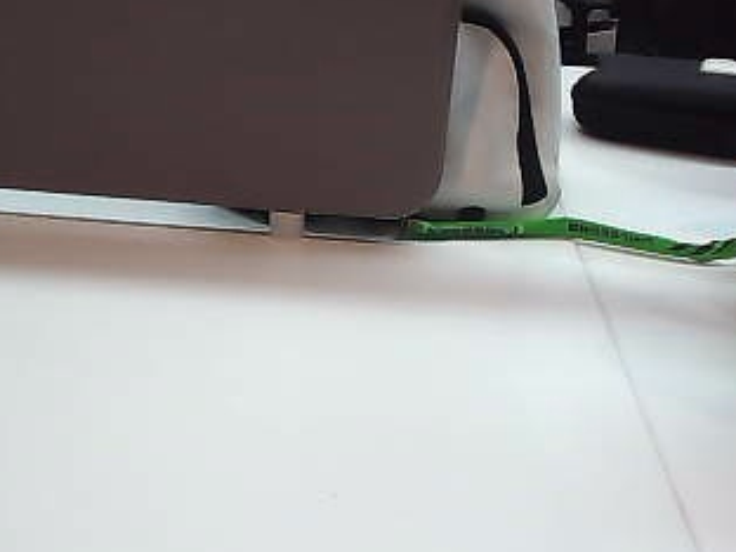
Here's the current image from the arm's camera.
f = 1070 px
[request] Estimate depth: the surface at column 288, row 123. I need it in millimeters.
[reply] approx. 688 millimeters
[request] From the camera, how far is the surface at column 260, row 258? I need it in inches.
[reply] approx. 27.0 inches
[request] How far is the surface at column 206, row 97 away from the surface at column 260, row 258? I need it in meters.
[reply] approx. 0.108 meters
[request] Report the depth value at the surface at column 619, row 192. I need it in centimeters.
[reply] approx. 88.1 centimeters
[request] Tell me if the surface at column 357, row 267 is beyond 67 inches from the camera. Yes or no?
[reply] no
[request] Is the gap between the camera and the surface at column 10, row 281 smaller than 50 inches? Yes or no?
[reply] yes
